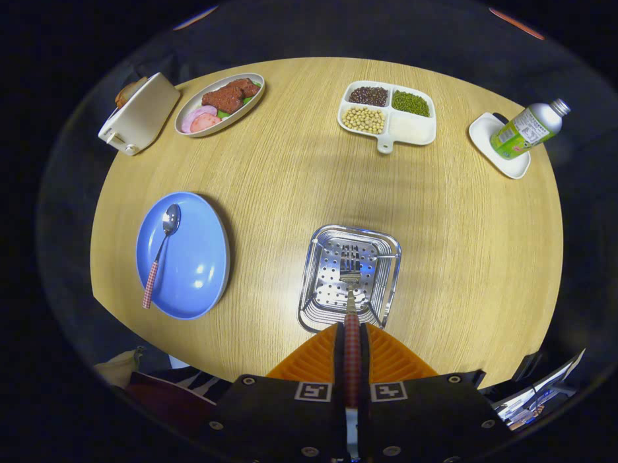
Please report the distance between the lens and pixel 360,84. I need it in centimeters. 29 cm.
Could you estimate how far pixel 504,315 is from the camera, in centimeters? 19 cm.
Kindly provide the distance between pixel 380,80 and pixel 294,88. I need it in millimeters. 169 mm.
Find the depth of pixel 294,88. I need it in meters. 0.33 m.
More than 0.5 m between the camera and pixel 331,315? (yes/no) No.
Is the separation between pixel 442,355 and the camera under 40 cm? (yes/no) Yes.
